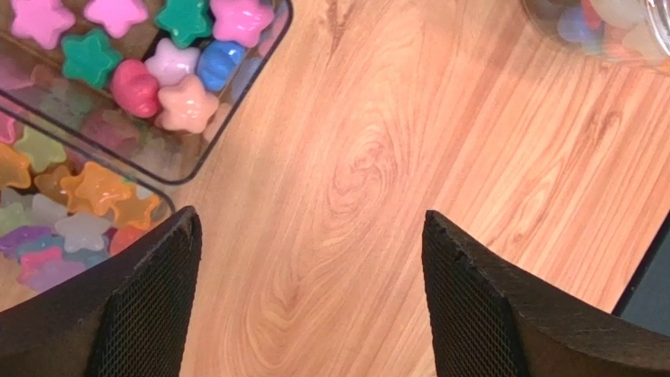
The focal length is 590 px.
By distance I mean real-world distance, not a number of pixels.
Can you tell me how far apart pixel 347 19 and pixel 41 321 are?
0.660ft

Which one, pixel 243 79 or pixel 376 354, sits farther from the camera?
pixel 376 354

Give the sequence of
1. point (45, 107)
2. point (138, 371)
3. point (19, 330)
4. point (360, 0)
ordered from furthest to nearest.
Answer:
point (360, 0) > point (45, 107) > point (138, 371) > point (19, 330)

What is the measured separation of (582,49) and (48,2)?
0.217 meters

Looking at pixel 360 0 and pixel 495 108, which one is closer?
pixel 360 0

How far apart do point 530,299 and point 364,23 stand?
18.6cm

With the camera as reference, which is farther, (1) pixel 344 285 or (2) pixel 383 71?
(1) pixel 344 285

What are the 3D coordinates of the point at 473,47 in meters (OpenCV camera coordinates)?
(0.063, -0.065, 0.266)

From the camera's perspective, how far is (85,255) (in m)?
0.242

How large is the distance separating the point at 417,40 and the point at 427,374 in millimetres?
180

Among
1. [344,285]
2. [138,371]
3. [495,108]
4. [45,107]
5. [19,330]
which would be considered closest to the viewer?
[19,330]

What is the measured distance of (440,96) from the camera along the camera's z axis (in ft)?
0.891

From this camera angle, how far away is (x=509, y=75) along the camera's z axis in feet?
0.898

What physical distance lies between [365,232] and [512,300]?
0.199 m

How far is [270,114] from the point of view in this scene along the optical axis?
0.261 meters

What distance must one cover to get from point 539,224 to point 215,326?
0.172 m

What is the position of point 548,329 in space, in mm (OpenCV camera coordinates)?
(28, 19, 80)

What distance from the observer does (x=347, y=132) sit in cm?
27.0

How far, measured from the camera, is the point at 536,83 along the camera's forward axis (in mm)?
277

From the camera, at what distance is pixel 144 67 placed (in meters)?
0.232

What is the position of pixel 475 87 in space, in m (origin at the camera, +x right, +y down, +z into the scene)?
(0.065, -0.047, 0.273)

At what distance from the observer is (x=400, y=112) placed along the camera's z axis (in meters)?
0.271

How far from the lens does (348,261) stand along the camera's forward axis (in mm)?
294
